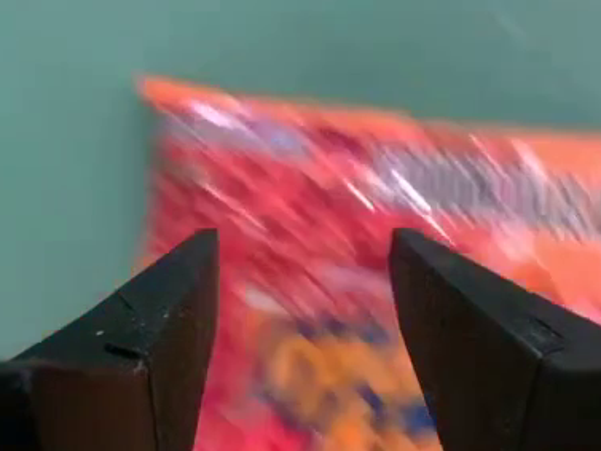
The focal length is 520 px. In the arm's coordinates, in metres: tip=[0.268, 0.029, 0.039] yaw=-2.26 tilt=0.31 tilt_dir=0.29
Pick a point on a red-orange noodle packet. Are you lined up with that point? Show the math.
Red-orange noodle packet: at (447, 225)
Where the gripper would land: (329, 244)
Offset right in the picture ≈ 0.025 m
Offset up in the picture ≈ 0.005 m
Picture right, in the arm's axes = (cos(yaw), sin(yaw)) = (cos(-2.26), sin(-2.26)) = (-0.636, -0.772)
Picture up, in the arm's axes = (-sin(yaw), cos(yaw)) = (0.772, -0.636)
Move = offset right × picture right + offset up × picture up = 0.025 × (-0.636, -0.772) + 0.005 × (0.772, -0.636) = (-0.012, -0.022) m
Target = tip + move = (0.268, 0.029) + (-0.012, -0.022) = (0.256, 0.007) m
Length of the move = √((-0.012)² + (-0.022)²) = 0.025 m
Lined up (within 0.02 m)? 0.025 ≥ 0.02, so no
